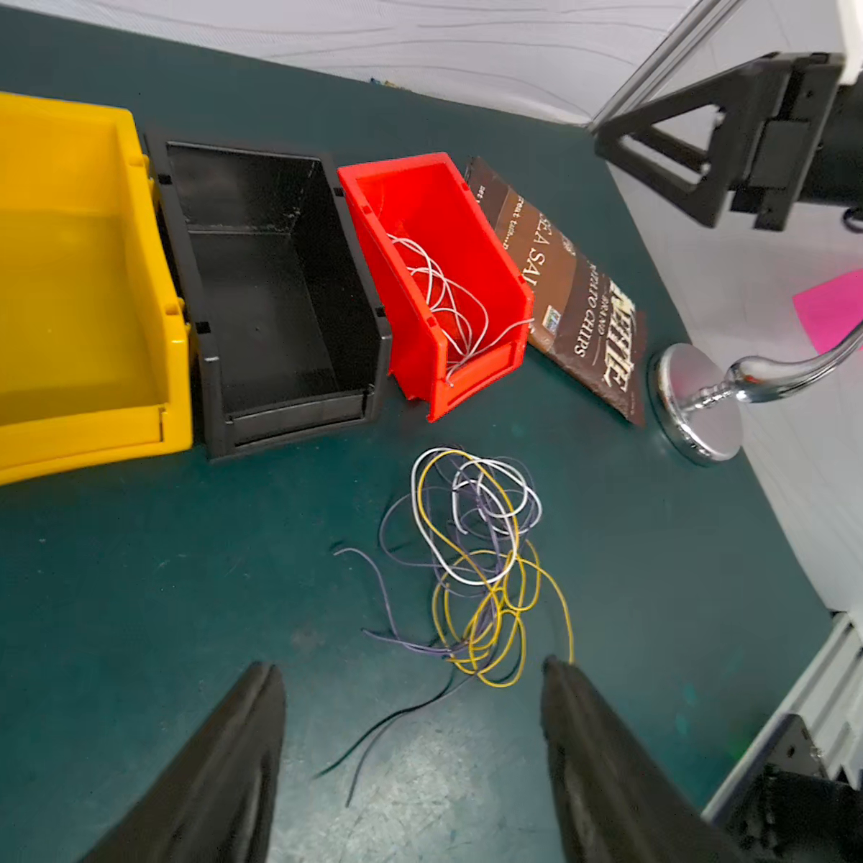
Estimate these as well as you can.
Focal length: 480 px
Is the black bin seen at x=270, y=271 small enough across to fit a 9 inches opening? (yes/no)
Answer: Yes.
